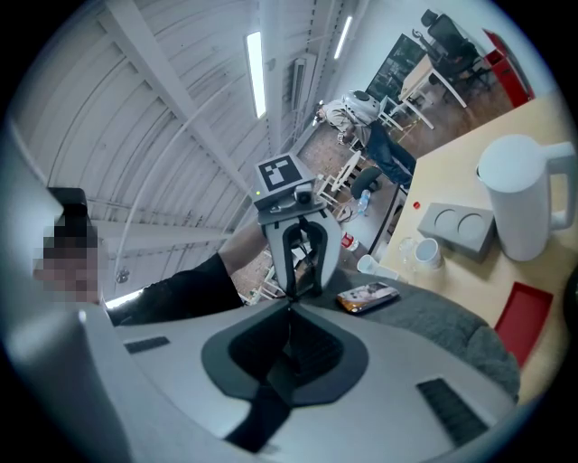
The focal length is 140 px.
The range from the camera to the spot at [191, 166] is 182 cm.
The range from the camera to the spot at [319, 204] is 19 cm.
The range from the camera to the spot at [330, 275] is 15 cm.
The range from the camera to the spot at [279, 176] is 19 cm.
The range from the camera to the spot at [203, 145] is 173 cm.
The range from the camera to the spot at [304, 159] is 419 cm.
